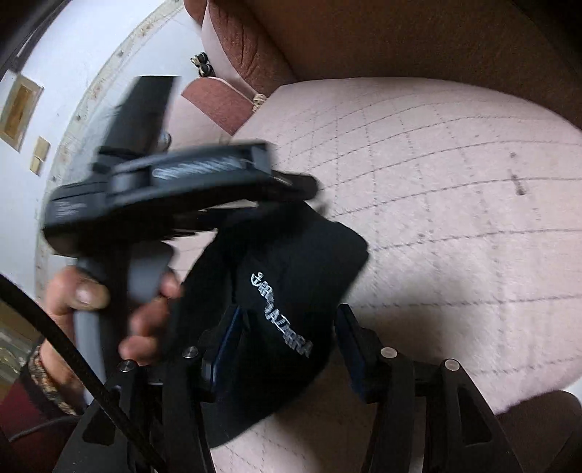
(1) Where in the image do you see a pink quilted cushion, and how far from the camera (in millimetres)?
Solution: (454, 203), 117 millimetres
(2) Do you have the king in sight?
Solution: Nope.
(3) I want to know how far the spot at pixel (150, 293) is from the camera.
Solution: Roughly 118 millimetres.
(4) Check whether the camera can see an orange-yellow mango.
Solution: Nope.
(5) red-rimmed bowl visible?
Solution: Nope.
